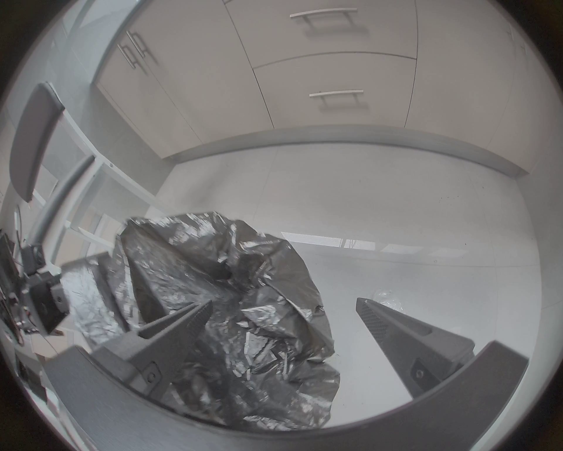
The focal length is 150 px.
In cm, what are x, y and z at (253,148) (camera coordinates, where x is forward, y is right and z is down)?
(68.2, -13.9, -37.2)

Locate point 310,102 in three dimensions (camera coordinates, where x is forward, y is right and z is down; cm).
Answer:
(38.7, 8.9, -37.9)

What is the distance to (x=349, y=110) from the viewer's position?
375 mm

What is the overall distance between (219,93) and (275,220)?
0.483 meters

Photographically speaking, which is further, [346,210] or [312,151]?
[312,151]

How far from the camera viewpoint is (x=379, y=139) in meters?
0.476

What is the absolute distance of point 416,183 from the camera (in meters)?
0.380

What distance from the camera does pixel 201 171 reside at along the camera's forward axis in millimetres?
726

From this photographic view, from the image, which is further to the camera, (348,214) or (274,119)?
(274,119)

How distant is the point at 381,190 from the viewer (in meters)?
0.405

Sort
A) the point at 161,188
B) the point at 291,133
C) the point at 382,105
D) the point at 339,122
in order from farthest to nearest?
1. the point at 161,188
2. the point at 291,133
3. the point at 339,122
4. the point at 382,105

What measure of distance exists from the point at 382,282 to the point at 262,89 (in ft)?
2.088

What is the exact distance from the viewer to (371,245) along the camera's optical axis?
1.140 ft

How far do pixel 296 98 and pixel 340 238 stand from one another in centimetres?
43.9

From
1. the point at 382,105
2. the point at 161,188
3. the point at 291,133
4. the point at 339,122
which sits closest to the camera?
the point at 382,105

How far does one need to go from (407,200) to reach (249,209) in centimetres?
50.0

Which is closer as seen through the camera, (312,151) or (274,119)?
(274,119)

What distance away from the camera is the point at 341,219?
0.403 metres

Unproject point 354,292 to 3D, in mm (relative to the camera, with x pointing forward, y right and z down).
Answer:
(313, 169, 155)

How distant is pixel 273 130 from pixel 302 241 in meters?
0.458

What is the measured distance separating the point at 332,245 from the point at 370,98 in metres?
0.437

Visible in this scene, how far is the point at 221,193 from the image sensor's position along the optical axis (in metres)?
0.594

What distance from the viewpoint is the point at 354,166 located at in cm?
47.4
